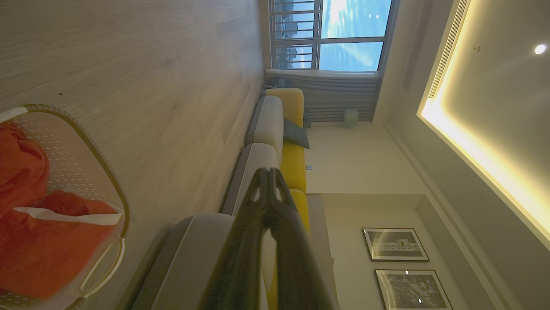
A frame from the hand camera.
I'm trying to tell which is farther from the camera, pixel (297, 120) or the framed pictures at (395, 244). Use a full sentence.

As for pixel (297, 120) and the framed pictures at (395, 244), the farther away is pixel (297, 120).

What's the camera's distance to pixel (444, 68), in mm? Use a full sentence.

Relative to the camera, pixel (444, 68) sits at a depth of 2699 mm.

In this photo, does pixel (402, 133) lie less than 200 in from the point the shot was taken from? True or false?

True.

